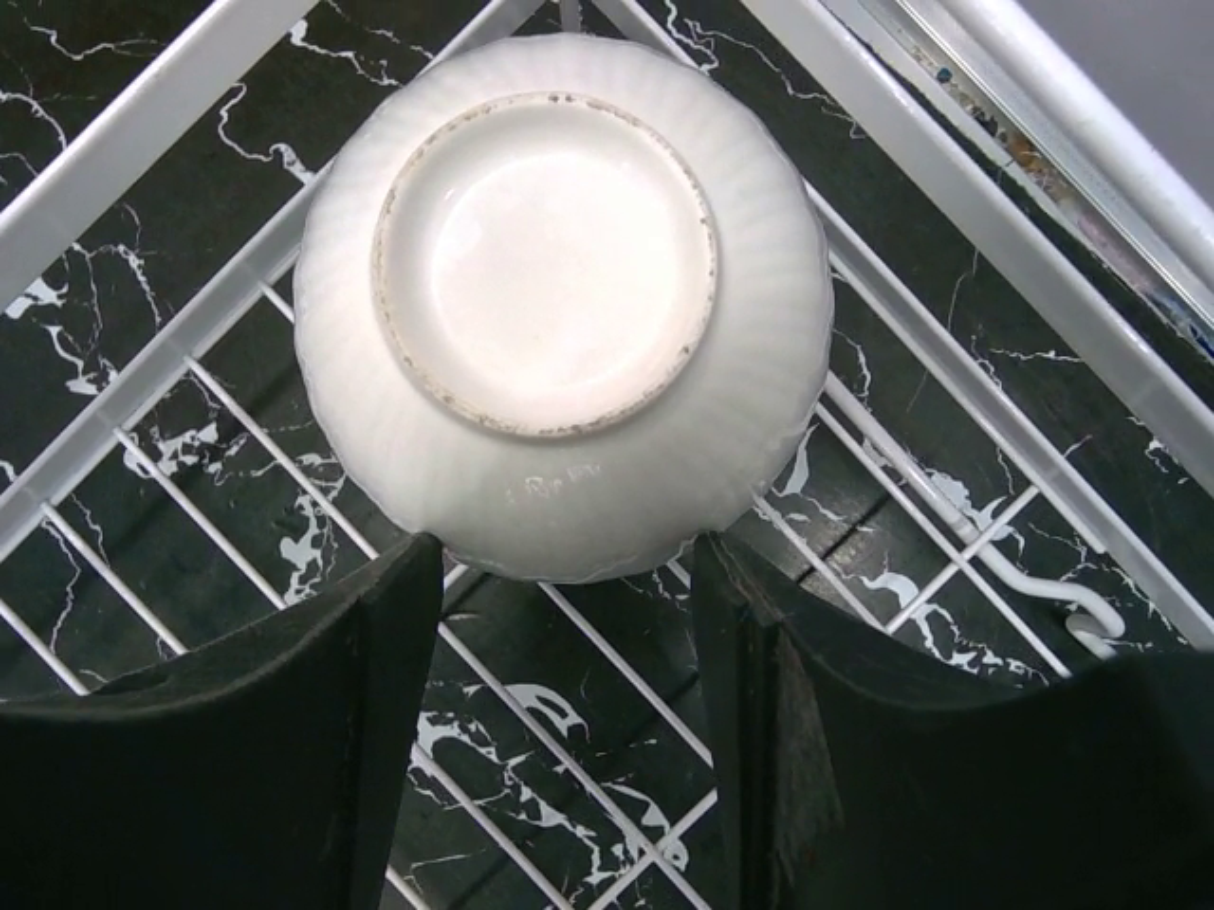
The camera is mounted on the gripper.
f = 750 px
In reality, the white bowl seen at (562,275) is 94 mm wide.
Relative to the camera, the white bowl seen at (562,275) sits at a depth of 115 mm.
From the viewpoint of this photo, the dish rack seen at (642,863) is 227 mm away.
